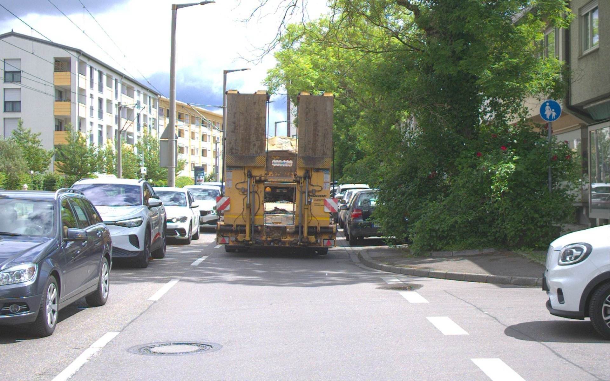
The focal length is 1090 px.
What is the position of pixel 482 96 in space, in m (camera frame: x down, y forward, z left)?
(-1.87, 22.61, -3.73)

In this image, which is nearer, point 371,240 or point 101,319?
point 101,319

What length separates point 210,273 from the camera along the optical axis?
19.5 meters

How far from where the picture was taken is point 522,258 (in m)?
19.9

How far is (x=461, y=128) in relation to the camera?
22572 millimetres

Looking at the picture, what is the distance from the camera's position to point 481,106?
2263 centimetres

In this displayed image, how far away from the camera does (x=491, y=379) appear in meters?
8.61

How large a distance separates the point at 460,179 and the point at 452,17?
3.48 metres

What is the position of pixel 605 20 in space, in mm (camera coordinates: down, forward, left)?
(-4010, 26424, -7338)

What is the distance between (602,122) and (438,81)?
7.59 meters

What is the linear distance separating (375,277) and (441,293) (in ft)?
10.7

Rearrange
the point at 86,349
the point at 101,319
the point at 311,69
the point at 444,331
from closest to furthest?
the point at 86,349 → the point at 444,331 → the point at 101,319 → the point at 311,69

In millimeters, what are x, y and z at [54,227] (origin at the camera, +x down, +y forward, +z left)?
(463, 12490, 2850)

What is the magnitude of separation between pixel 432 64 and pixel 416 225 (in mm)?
3460

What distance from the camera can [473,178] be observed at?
21.5 meters

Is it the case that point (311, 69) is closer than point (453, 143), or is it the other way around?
point (453, 143)

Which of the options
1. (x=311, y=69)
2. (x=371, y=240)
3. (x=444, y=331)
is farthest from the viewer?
(x=311, y=69)

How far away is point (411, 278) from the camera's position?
18.7 meters

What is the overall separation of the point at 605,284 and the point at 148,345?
440 cm

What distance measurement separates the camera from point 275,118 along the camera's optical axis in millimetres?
22404

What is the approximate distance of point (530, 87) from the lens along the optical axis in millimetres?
20138

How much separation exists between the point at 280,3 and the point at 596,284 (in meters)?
17.4

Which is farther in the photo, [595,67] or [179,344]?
[595,67]
